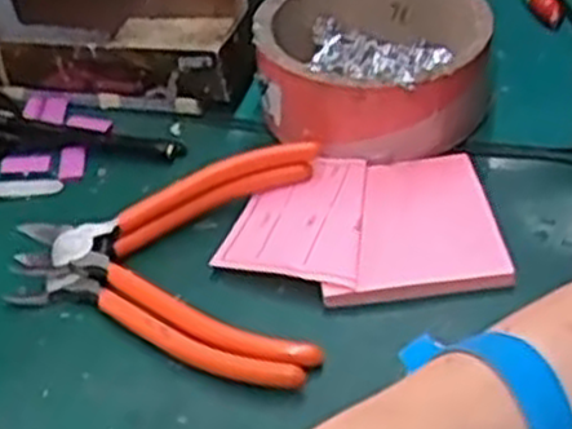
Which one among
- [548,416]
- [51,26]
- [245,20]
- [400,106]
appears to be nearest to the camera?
[548,416]

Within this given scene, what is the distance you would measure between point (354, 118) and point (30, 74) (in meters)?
0.192

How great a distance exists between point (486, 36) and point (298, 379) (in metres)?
0.205

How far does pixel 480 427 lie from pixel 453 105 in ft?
0.704

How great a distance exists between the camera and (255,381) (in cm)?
41.1

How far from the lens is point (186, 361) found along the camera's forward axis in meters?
0.423

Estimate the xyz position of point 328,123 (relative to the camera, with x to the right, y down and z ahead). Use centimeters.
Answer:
(2.1, -4.5, 49.3)

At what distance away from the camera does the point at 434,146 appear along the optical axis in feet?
1.670

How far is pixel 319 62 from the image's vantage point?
570mm

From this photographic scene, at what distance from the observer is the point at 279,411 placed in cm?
40.8

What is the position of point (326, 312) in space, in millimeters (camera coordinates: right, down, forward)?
(18, 43, 442)

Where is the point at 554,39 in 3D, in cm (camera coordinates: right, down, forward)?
(15.9, -10.4, 58.5)

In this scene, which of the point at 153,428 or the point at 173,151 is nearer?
the point at 153,428

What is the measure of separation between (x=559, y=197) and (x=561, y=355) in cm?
16.7

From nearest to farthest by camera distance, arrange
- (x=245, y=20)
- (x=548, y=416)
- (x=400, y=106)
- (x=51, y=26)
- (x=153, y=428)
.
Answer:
1. (x=548, y=416)
2. (x=153, y=428)
3. (x=400, y=106)
4. (x=245, y=20)
5. (x=51, y=26)

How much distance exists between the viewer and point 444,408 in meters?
0.322

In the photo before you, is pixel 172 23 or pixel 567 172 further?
pixel 172 23

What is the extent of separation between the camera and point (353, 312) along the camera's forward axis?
442 mm

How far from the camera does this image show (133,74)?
0.539 m

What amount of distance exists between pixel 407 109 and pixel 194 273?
130mm

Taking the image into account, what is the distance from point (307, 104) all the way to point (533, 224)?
124 mm

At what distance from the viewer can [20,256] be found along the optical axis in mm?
471

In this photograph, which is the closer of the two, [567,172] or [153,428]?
[153,428]
